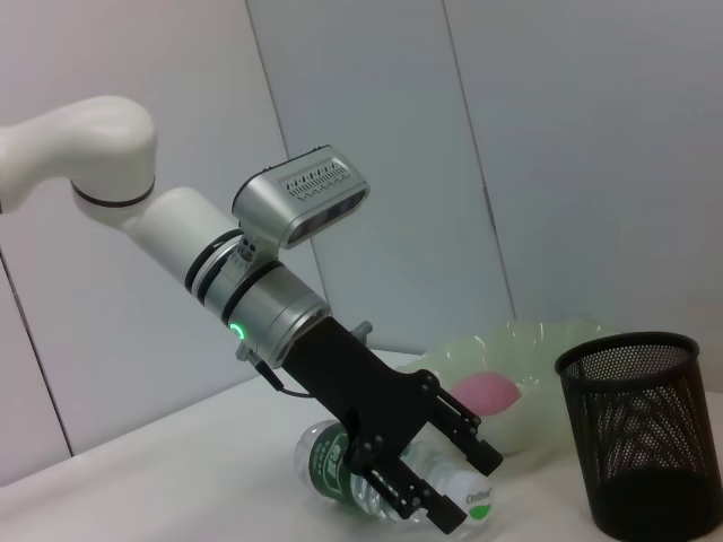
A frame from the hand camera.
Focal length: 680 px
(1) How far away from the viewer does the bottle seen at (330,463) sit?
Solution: Approx. 0.511 metres
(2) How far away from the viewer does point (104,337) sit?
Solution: Approx. 0.871 metres
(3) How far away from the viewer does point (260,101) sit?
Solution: Approx. 0.998 metres
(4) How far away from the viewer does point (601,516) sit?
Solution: Approx. 0.422 metres
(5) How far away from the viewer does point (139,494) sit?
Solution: Approx. 0.672 metres
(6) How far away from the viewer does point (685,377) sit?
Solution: Approx. 0.383 metres
